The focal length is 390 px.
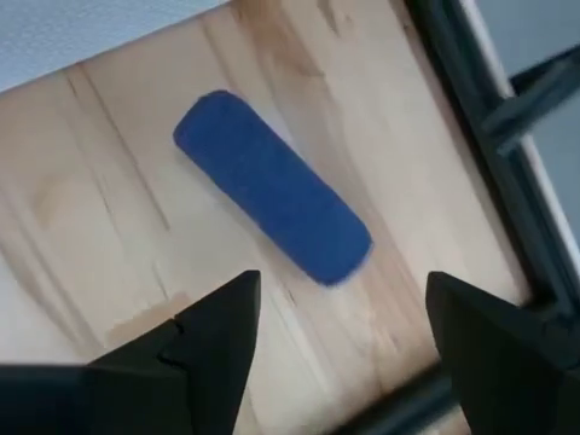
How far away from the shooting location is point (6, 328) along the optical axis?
0.618 feet

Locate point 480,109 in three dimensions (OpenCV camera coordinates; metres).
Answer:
(0.108, -0.061, 0.217)

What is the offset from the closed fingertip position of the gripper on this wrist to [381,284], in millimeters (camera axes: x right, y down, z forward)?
(36, 19, 113)

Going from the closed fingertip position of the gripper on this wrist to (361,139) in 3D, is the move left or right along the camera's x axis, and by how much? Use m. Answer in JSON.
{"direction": "right", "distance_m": 0.025}

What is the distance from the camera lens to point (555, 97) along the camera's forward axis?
0.670ft

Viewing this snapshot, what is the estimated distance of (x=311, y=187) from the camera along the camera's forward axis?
0.19 metres

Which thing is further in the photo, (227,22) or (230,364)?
(227,22)

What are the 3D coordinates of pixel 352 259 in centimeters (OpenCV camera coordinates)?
(3.2, 2.1, 19.7)

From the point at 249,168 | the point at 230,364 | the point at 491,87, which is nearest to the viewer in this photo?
the point at 230,364

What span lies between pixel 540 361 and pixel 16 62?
21.7 centimetres

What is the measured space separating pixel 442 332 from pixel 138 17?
0.617 feet

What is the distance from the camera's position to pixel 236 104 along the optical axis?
0.634 ft

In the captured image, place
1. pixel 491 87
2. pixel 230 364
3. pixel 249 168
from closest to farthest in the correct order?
1. pixel 230 364
2. pixel 249 168
3. pixel 491 87

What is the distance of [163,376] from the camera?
0.176ft

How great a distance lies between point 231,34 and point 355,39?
0.07 m

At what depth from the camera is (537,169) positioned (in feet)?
0.73

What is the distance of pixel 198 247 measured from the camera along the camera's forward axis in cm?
20.4

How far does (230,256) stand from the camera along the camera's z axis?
20.7 centimetres

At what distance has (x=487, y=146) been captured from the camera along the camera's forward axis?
0.22m

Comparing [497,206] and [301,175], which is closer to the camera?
[301,175]

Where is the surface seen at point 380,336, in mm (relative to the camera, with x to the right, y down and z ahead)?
(51, 68, 221)

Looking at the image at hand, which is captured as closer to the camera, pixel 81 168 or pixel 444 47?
pixel 81 168

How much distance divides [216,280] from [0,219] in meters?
0.10

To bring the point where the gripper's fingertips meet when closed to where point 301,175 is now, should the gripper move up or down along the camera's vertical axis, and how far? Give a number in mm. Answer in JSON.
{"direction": "up", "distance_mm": 40}

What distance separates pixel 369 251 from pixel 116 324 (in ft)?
0.43

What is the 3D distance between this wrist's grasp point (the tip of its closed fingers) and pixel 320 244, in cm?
8.6

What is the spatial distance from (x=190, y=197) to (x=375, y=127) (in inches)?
4.28
